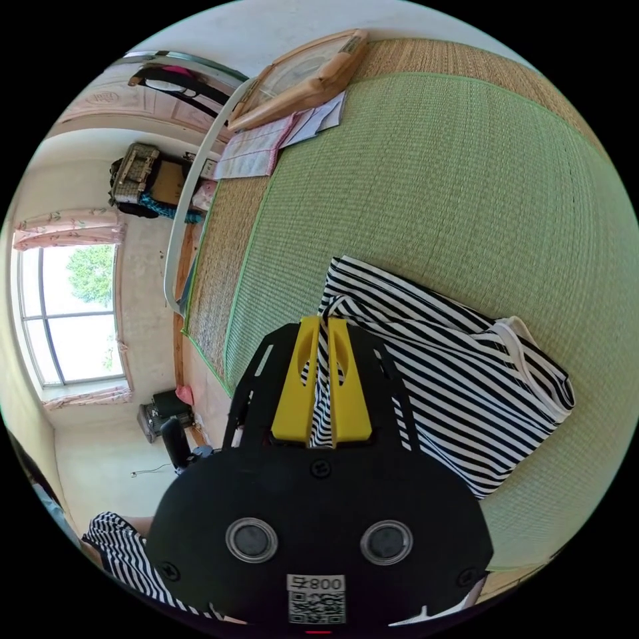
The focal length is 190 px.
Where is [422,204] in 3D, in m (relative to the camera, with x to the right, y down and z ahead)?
(0.136, -0.163, 0.201)

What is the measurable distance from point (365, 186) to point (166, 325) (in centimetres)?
360.1

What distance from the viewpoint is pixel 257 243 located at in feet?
1.303

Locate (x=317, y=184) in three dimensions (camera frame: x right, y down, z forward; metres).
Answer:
(-0.008, -0.262, 0.292)

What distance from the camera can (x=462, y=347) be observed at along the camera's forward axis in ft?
0.556

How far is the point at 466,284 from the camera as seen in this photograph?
0.183 m

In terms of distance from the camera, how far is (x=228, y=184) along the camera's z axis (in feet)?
1.576

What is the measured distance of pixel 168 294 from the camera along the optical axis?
1.979ft

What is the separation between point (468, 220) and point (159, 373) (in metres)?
4.316

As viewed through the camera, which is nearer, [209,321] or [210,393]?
[209,321]

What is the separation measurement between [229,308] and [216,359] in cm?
19.0

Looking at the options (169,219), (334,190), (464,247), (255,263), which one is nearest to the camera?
(464,247)

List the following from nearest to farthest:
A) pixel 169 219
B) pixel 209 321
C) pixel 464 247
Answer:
pixel 464 247, pixel 209 321, pixel 169 219

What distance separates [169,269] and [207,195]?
1.529m

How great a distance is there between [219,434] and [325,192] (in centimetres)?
327.7

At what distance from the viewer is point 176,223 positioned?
0.504 metres

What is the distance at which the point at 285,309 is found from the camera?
35.4 centimetres

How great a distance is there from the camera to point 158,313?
7.826 ft

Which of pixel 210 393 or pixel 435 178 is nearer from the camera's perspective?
pixel 435 178

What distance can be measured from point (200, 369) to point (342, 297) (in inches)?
116.15

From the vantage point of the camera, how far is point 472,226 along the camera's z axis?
6.60 inches

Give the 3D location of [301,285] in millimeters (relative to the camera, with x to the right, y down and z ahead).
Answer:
(-38, -68, 329)

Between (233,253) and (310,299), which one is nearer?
(310,299)
